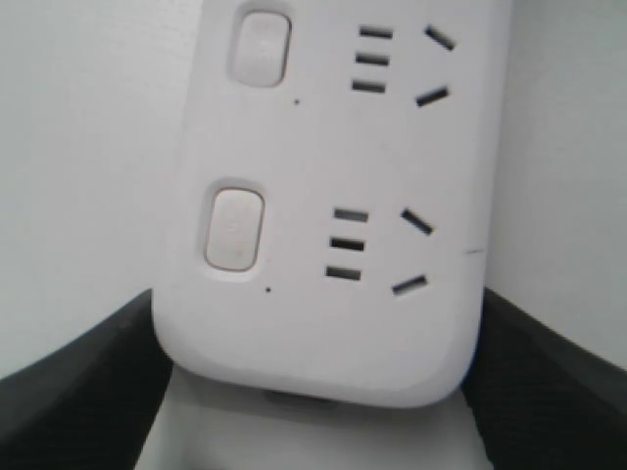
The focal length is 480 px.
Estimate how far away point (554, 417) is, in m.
0.082
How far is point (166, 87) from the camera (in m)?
0.138
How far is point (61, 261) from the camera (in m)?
0.132
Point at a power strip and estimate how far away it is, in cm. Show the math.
Location: (325, 263)
Endpoints: (179, 176), (490, 207)
Size in the image = sqrt((490 - 179)^2 + (207 - 176)^2) = 313 px
Physical size: about 6.5 cm
Distance from the camera = focal length * physical size / size in the image = 480 * 6.5 / 313 = 10.0 cm
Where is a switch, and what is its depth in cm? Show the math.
Location: (265, 31)
Endpoints: (237, 45), (285, 52)
Size in the image = sqrt((285 - 237)^2 + (52 - 45)^2) = 49 px
Physical size: about 1.1 cm
Distance from the camera = focal length * physical size / size in the image = 480 * 1.1 / 49 = 10.8 cm
